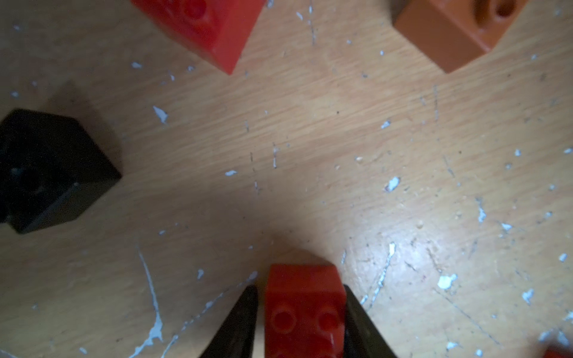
Operator: Suppose the picture is rotated 360 degrees. Which side of the gripper would the orange-brown brick seen at column 449, row 33 then be on, left or right?
Robot: right
Operator: Would a line sliding down from the top of the photo reach the orange-brown brick seen at column 449, row 33 before the small red brick seen at column 305, row 312?
Robot: yes
Operator: After rotating the image 360 degrees, does the small red brick seen at column 305, row 312 appear to the left of the long red brick seen at column 204, row 24?
Robot: no
Operator: From the camera's view, is it untrue that the long red brick seen at column 204, row 24 is not to the right of the small red brick seen at column 305, row 312?
Robot: no
